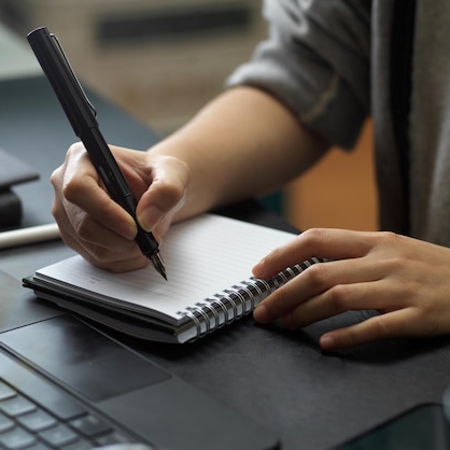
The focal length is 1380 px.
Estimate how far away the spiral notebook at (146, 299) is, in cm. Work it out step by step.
Edges: (24, 284), (319, 260)
Physical size ~ 15.3 cm
Size in pixels = sqrt((319 - 24)**2 + (284 - 260)**2) = 296 px
Depth = focal length * physical size / size in pixels = 1380 * 15.3 / 296 = 71.3 cm
